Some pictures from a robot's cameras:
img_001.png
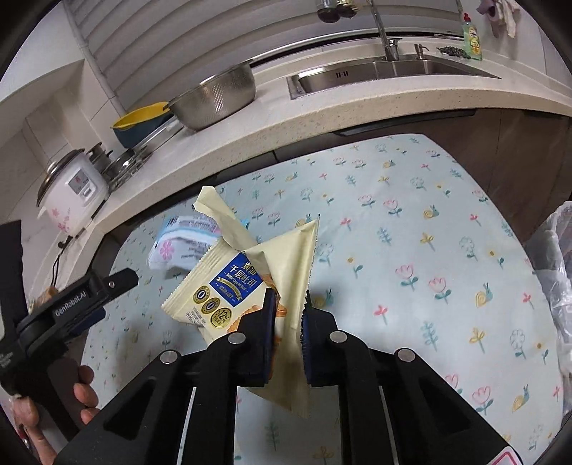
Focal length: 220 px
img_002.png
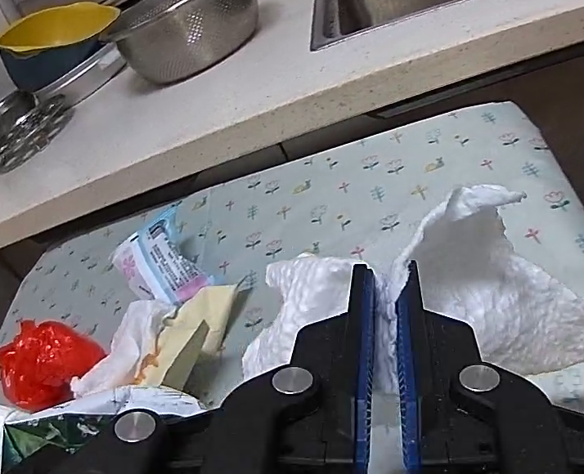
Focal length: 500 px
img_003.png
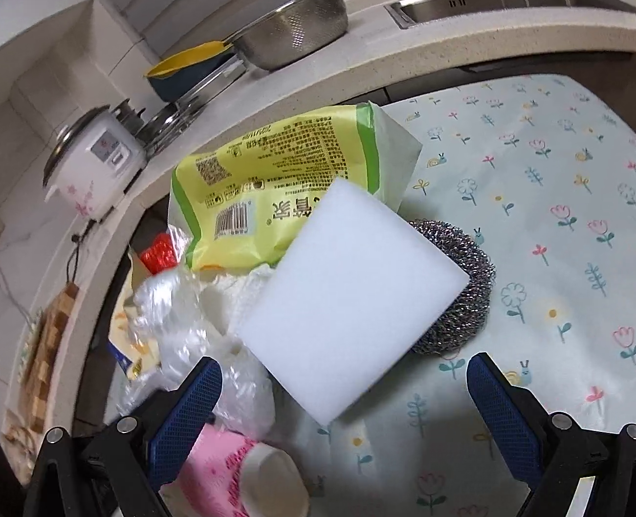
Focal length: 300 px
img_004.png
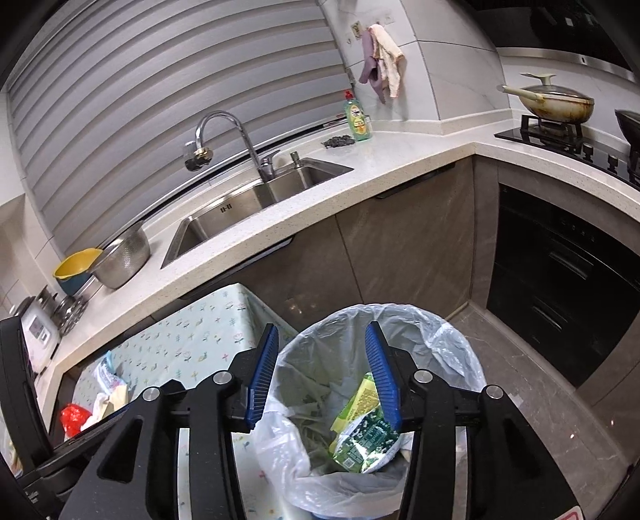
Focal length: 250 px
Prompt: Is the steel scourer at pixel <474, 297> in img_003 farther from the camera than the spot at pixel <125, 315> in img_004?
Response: No

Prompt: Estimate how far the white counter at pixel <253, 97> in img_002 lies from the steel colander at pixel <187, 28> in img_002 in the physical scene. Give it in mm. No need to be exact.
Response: Approximately 193 mm

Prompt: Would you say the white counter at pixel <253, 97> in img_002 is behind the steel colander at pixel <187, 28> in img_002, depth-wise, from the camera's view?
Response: No

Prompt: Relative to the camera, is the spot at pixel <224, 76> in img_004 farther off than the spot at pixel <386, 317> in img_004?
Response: Yes

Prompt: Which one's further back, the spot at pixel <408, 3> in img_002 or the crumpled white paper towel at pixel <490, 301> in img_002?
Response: The spot at pixel <408, 3> in img_002

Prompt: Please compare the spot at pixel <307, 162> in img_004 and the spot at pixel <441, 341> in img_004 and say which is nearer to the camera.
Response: The spot at pixel <441, 341> in img_004

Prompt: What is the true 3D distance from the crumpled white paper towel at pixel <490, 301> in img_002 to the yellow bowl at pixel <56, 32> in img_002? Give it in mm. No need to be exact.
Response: Approximately 1142 mm

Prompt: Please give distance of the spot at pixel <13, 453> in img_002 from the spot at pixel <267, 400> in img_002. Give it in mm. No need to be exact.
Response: Approximately 184 mm

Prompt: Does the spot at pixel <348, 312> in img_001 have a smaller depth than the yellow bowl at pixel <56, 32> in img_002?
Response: Yes

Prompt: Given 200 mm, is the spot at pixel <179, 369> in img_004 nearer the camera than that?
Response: No

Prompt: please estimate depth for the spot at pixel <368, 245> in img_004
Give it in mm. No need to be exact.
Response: Approximately 631 mm

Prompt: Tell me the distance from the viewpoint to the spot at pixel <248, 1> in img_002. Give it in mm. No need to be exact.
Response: Approximately 693 mm

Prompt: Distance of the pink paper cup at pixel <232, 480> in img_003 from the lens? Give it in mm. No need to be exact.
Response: Approximately 123 mm

